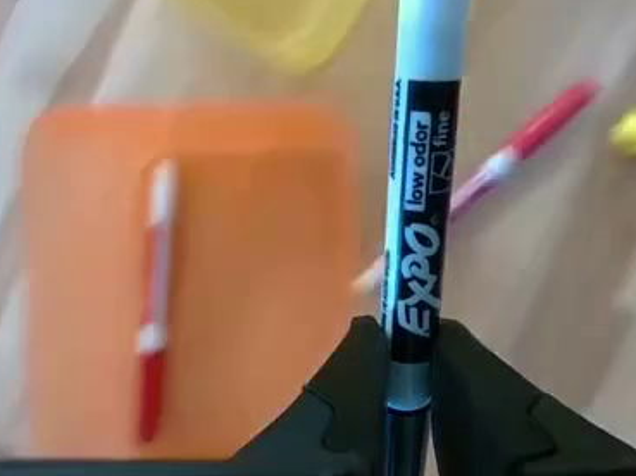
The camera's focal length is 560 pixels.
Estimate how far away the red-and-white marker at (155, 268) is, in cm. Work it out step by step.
True span: about 13.4 cm
Endpoints: (146, 442), (162, 161)
Span in the image = sqrt((162 - 146)^2 + (442 - 161)^2) = 281 px
Depth = focal length * true span / span in the image = 560 * 13.4 / 281 = 26.7 cm
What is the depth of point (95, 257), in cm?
27.4
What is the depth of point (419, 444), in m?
0.10
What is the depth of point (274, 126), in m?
0.26
